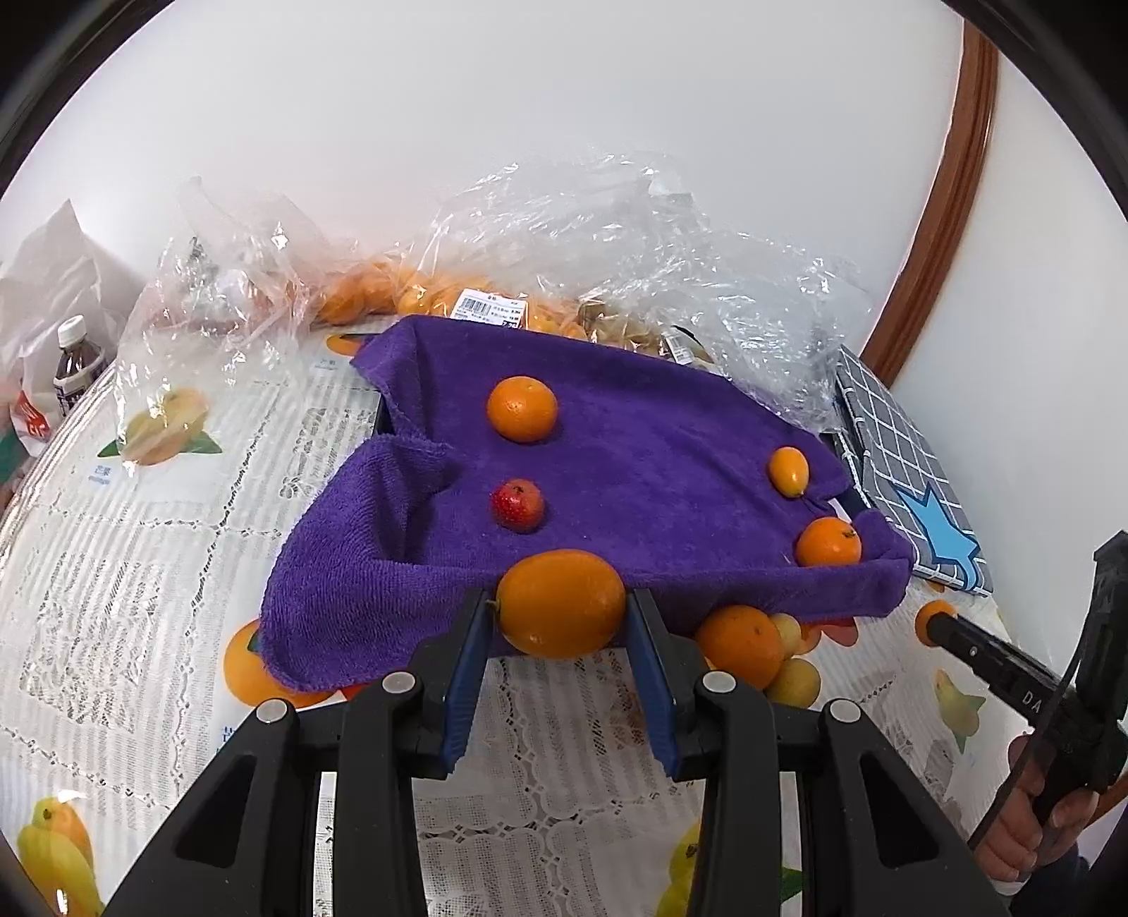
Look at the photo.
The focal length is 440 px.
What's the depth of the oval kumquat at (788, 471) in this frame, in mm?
285 mm

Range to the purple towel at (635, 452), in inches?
10.8 in

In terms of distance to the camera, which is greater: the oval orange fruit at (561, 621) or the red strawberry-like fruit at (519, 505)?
the red strawberry-like fruit

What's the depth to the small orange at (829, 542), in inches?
8.5 in

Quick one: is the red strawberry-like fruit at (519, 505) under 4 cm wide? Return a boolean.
true

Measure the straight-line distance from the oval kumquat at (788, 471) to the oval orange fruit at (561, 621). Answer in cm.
24.9 cm

